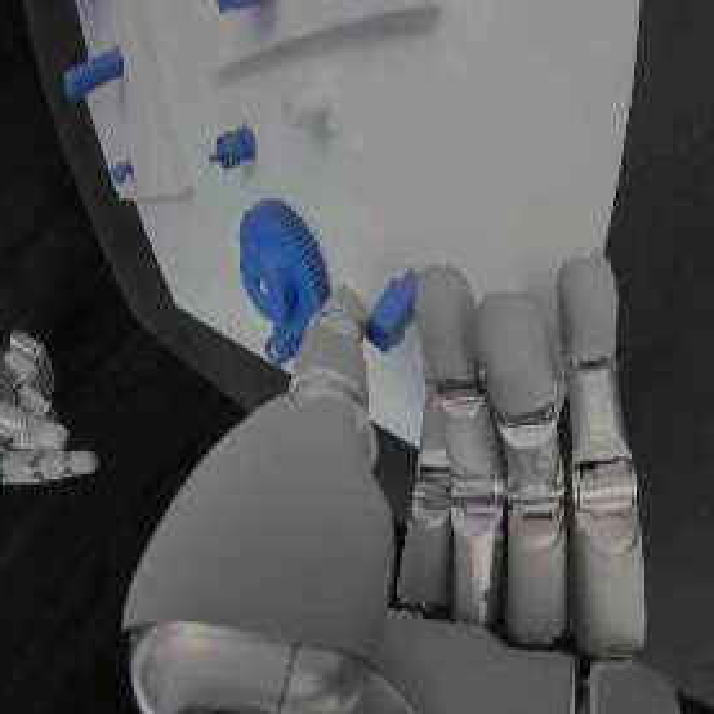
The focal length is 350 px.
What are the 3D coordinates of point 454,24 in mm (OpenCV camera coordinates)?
(29, -88, 94)

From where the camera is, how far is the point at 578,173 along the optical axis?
0.312ft

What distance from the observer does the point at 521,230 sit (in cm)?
11.8

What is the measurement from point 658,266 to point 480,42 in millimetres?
83

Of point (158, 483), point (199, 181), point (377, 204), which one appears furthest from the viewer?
point (158, 483)

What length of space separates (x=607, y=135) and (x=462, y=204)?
5.7 centimetres

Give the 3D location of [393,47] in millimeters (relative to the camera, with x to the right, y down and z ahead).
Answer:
(11, -90, 110)

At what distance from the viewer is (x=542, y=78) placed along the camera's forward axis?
0.287ft

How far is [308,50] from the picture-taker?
12.8cm

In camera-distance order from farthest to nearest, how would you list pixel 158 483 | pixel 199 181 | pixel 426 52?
pixel 158 483 > pixel 199 181 > pixel 426 52

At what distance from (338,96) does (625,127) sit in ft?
0.348

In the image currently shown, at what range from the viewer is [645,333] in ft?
0.338

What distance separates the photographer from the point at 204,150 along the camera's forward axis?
0.673 ft

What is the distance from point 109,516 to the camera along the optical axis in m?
0.728

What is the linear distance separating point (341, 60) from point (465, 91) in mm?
51

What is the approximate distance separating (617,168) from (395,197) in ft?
0.284

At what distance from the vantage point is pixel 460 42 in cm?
9.7

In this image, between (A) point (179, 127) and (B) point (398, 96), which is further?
(A) point (179, 127)

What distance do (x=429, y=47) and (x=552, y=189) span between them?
2.24 inches

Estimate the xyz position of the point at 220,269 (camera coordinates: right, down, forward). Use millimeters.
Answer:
(-106, -56, 262)

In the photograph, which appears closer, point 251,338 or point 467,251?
point 467,251

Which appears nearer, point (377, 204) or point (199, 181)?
point (377, 204)

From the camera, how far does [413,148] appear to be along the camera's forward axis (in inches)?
5.07
